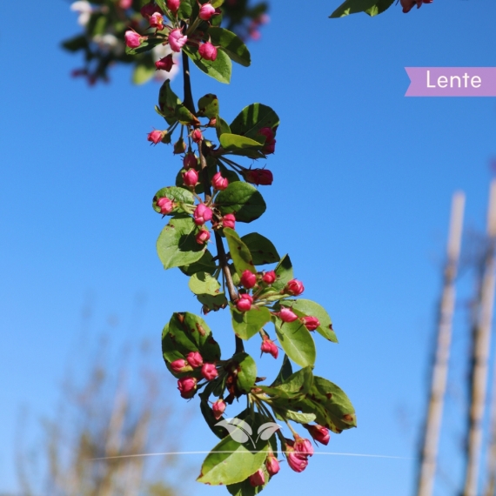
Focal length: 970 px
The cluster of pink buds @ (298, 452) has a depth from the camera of 507mm.
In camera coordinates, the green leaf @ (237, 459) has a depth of 490mm.
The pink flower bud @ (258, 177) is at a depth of 562mm.
